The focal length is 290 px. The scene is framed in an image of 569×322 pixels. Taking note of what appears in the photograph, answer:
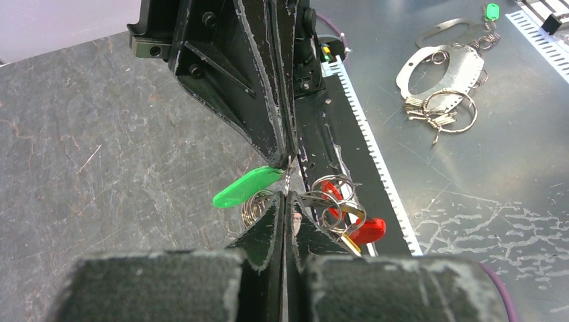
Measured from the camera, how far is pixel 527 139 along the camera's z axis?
17.44 inches

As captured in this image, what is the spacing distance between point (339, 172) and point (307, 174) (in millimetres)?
51

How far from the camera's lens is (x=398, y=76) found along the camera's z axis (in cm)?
53.0

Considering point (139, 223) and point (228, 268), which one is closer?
point (228, 268)

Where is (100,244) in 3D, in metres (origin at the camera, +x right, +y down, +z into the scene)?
(-0.306, 0.134, 0.467)

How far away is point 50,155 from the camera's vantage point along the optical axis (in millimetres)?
573

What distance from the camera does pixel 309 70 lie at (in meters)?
0.556

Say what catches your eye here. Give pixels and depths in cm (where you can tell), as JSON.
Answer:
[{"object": "keyring", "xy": [332, 199]}, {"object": "green key", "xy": [247, 188], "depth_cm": 15.8}]

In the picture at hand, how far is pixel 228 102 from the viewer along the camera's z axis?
0.525ft

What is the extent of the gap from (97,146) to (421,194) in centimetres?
59.3

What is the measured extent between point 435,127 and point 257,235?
1.516ft

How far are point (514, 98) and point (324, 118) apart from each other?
1.041ft

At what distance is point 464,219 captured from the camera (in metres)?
0.402

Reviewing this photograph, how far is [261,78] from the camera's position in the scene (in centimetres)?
13.4

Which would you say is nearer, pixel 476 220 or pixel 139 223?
pixel 476 220

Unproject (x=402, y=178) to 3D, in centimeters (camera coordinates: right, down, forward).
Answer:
(17.4, 2.6, 44.3)

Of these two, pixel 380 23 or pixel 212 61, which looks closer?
pixel 212 61

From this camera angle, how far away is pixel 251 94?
0.144 meters
